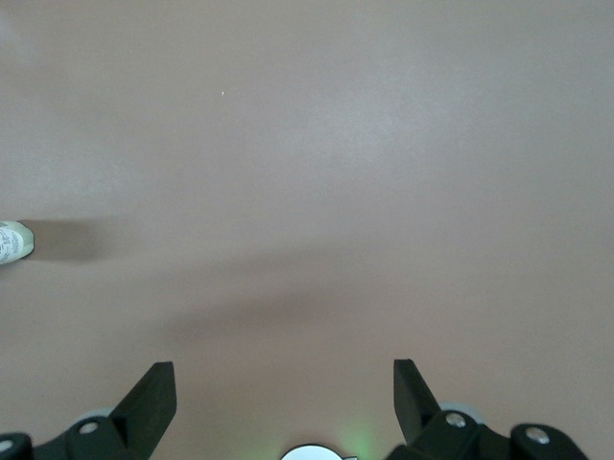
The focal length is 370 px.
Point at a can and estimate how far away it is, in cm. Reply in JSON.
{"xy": [14, 242], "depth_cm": 63.6}
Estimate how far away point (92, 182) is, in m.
0.67
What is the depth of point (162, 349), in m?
0.71
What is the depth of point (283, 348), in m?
0.70
